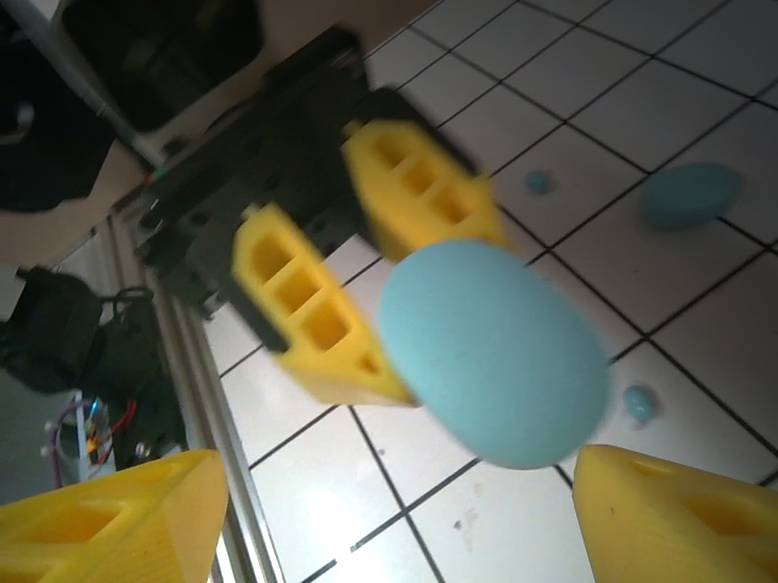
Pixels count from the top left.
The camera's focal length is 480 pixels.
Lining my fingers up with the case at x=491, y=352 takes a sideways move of 1.9 cm right.
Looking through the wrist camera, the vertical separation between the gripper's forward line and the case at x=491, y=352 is 1.8 cm up.
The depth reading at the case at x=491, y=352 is 9.9 cm.
